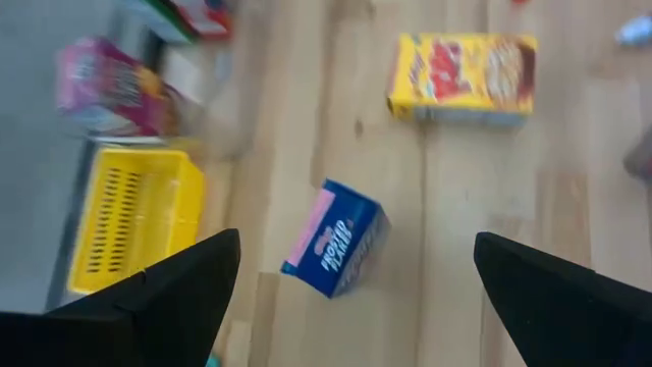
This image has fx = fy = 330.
**Say the yellow bin at (146, 189) is blown rightward. Does it drift toward the edge or the middle of the image?**
the middle

**Starting from the middle of the photo, should the arm slide left or right to avoid the box at (463, 76)?**
left

**From the viewpoint of someone looking out from the camera, is the box at (463, 76) on their left or right?**
right

